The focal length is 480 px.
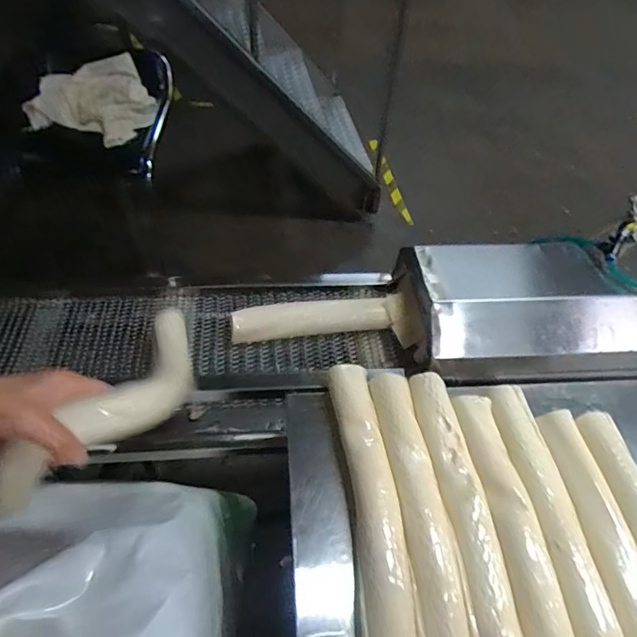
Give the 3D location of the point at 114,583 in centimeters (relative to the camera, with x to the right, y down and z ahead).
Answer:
(-23.5, 30.6, 55.2)

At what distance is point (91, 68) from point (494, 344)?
4.464ft

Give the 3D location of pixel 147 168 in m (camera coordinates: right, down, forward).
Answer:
(-0.458, -0.403, 1.284)

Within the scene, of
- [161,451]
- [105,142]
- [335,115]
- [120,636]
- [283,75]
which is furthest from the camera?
[335,115]

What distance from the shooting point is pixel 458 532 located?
1.543 ft

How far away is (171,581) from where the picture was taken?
56.5 centimetres

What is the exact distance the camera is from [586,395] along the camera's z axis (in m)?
0.628

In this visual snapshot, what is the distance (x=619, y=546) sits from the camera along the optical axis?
1.643 feet

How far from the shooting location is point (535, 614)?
1.441 feet

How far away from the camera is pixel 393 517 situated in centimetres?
48.5

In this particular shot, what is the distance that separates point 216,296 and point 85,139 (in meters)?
0.875

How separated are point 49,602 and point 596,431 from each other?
25.70 inches

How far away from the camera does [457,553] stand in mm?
460

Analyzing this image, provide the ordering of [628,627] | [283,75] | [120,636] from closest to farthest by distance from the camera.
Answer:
[628,627]
[120,636]
[283,75]

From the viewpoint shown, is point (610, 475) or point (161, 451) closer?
point (610, 475)

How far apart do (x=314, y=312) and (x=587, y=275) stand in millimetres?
369

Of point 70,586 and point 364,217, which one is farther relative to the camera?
point 364,217

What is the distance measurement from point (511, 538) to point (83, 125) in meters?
1.342

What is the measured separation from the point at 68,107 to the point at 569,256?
1.284 metres

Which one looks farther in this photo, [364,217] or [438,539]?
[364,217]

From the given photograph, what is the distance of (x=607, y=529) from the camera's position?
1.676 feet

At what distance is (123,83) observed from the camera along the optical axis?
4.316 feet

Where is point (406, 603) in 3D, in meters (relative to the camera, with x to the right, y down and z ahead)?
(0.081, 0.264, 0.443)
